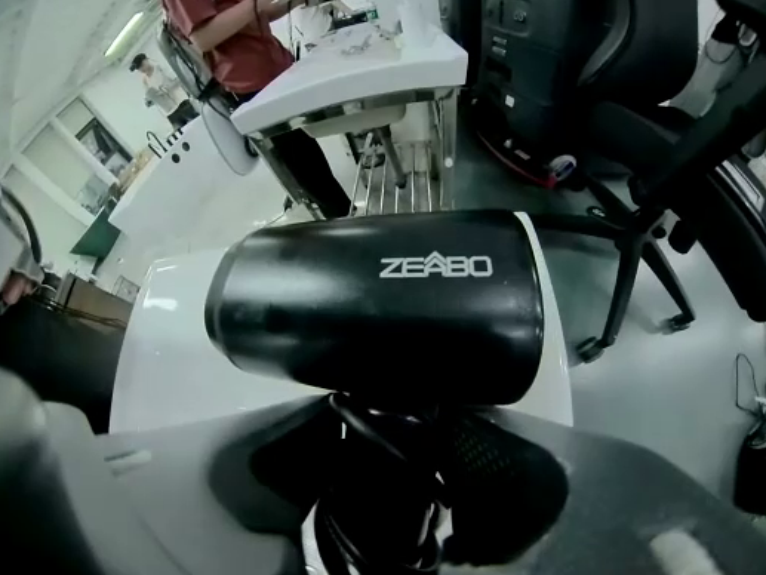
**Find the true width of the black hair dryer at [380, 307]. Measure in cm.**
6.7 cm

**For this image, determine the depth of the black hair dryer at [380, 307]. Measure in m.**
0.071 m

